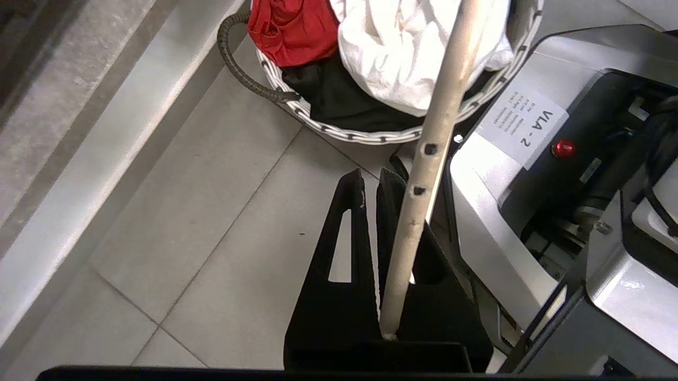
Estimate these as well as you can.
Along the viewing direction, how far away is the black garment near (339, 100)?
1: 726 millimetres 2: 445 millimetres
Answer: 2
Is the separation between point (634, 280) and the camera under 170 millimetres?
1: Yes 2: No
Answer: 2
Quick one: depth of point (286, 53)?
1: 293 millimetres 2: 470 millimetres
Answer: 2
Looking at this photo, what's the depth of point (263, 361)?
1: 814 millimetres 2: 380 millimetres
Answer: 1
